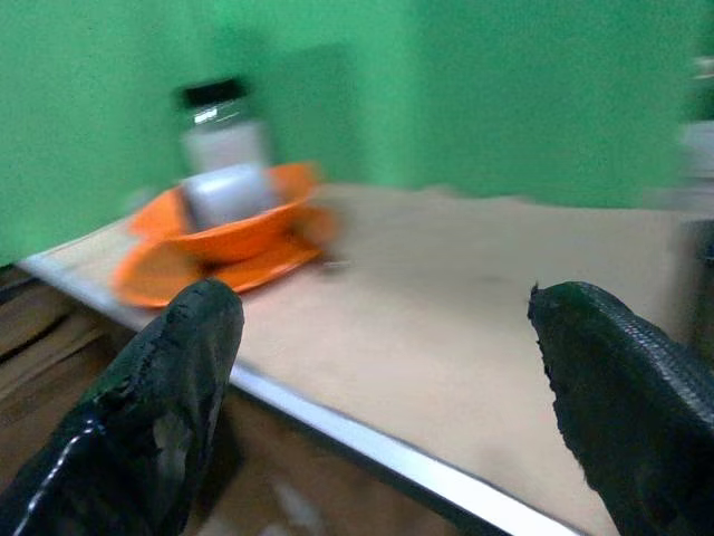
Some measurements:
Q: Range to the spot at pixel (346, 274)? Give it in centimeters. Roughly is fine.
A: Around 36 centimeters.
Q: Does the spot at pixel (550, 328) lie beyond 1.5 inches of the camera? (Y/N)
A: Y
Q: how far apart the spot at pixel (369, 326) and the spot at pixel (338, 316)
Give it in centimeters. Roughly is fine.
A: Straight line: 3 centimeters.
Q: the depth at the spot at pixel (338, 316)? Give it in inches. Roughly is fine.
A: Roughly 12 inches.
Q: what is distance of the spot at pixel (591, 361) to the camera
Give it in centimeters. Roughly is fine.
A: Maybe 8 centimeters.
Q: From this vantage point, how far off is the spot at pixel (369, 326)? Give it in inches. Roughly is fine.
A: I'd say 11 inches.
